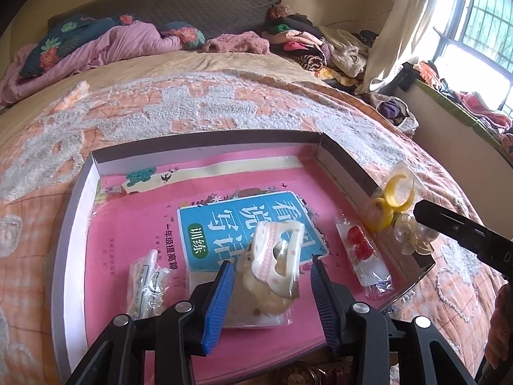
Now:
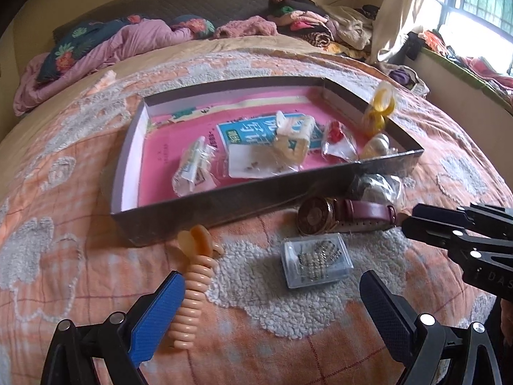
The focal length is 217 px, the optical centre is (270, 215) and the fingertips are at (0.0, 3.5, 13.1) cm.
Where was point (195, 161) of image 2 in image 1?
[143, 313]
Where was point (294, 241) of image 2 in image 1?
out of view
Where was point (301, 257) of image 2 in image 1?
out of view
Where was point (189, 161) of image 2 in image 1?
[136, 311]
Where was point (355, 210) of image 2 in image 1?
[346, 381]
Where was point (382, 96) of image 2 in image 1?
[397, 183]
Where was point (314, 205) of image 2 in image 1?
[297, 372]
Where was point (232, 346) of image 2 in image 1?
out of view
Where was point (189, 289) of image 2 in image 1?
out of view
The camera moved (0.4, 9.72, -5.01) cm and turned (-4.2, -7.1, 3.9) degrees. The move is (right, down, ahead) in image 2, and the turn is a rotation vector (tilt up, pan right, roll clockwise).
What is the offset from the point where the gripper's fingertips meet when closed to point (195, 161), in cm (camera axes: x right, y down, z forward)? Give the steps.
In image 1: (143, 313)
Lens distortion: too large to triangulate
Estimated depth ~ 16.5 cm
Right of the camera ~ -6.1 cm
Down from the camera ~ -4.4 cm
Offset = (right, down, depth) - fingertips = (-6.1, -4.4, 16.5) - (0.0, 3.5, 13.1) = (-6.1, -7.9, 3.4) cm
If I closed now, would that point be between the fingertips? no
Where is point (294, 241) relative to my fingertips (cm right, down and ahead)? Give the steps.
In image 1: out of view, so can't triangulate
Estimated depth ~ 14.0 cm
Right of the camera = (x - centre x) * depth / focal length = (294 - 270) * 14.0 / 217 = 1.5 cm
Down from the camera = (y - centre y) * depth / focal length = (241 - 215) * 14.0 / 217 = 1.7 cm
Offset = (right, down, depth) - fingertips = (1.5, 1.7, 14.0) - (0.0, 3.5, 13.1) = (1.5, -1.8, 0.9) cm
If I closed now, would that point be between the fingertips? maybe
